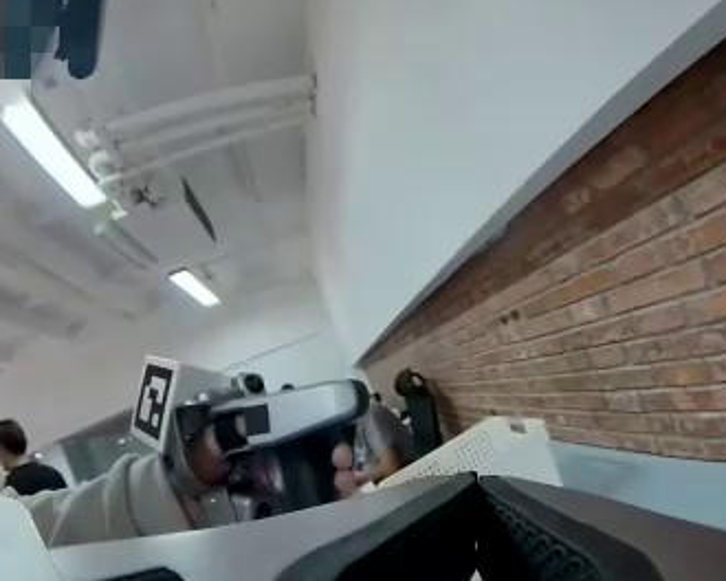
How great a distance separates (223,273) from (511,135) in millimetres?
4558

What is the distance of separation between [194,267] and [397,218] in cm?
316.6

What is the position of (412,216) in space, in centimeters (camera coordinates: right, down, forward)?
(15.6, -24.5, 109.1)

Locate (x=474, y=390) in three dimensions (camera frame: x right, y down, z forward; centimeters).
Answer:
(48.3, 45.5, 139.1)

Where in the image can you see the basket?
[487,456]

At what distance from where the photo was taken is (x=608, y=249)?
529mm

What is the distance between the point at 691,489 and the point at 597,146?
0.688 metres

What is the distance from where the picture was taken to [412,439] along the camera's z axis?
1829 mm

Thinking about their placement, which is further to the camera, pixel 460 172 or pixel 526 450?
pixel 460 172

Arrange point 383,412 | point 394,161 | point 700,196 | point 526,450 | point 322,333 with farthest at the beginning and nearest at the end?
point 322,333 > point 383,412 > point 394,161 > point 526,450 > point 700,196

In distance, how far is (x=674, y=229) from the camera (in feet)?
1.248

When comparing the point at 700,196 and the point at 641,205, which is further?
the point at 641,205

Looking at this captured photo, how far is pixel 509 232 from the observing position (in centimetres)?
82.6

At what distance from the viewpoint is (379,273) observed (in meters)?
1.709

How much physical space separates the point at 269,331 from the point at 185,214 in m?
2.725

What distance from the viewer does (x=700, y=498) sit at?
1.014 ft

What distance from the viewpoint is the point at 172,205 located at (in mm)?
2573

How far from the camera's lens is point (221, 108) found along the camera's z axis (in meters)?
1.794
